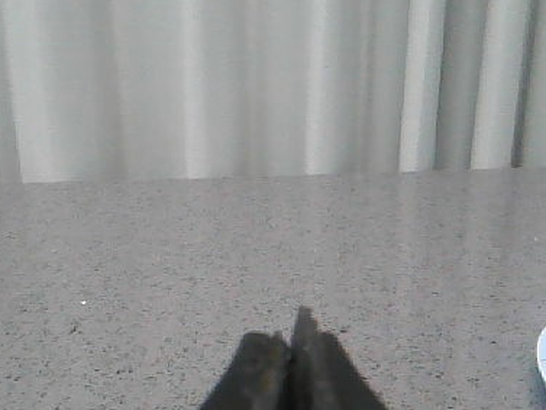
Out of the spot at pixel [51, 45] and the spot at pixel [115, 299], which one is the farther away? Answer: The spot at pixel [51, 45].
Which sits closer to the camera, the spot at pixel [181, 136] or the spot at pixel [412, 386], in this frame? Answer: The spot at pixel [412, 386].
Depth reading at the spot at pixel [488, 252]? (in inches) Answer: 23.1 in.
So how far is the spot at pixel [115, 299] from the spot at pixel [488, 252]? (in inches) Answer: 12.0 in.
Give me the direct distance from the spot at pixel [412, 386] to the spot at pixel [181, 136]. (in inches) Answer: 17.1 in.
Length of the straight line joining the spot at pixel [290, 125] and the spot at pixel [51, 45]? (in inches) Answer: 10.1 in.
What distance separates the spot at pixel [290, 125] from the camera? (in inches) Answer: 30.8 in.
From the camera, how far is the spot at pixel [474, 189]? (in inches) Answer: 29.2 in.
